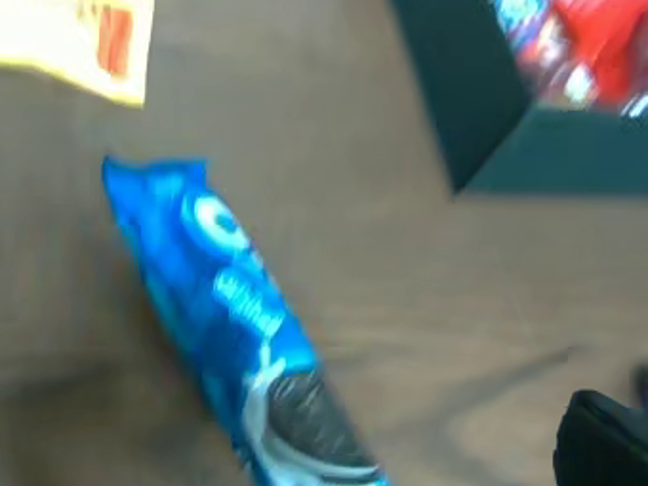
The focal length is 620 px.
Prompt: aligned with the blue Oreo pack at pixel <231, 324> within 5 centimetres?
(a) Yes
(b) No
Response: b

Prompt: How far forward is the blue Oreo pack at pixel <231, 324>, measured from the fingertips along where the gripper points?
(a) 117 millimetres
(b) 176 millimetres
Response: a

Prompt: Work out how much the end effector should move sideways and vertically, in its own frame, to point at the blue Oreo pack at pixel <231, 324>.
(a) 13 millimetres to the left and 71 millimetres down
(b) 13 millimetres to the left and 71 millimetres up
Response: a

